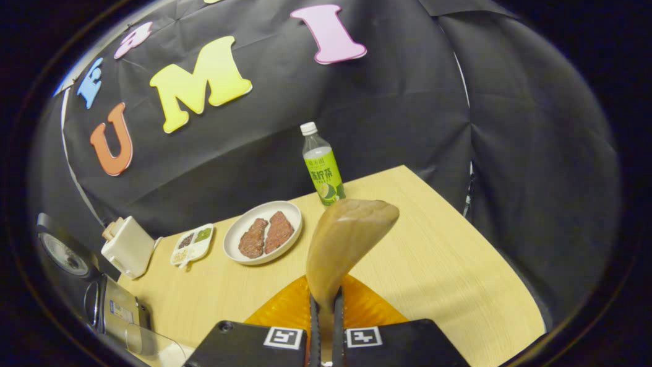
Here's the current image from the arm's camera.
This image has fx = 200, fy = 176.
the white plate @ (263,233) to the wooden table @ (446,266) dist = 38.1 centimeters.
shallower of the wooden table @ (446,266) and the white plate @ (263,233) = The wooden table.
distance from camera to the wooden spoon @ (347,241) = 8.1 centimeters.
